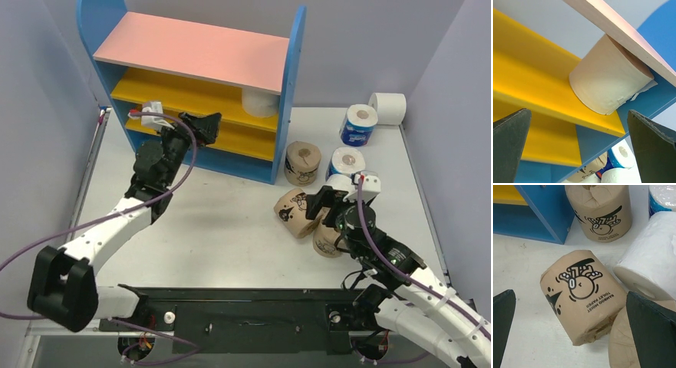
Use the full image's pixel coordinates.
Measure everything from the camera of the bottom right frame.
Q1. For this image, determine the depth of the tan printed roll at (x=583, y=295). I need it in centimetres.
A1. Approx. 26.4 cm.

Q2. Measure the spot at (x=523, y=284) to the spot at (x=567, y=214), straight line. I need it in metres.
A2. Approx. 0.174 m.

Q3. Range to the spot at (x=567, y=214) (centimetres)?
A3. Approx. 40.8 cm.

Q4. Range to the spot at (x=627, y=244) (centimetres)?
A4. Approx. 38.2 cm.

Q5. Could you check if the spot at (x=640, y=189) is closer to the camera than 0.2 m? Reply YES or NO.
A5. NO.

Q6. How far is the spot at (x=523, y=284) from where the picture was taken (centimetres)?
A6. Approx. 41.5 cm.

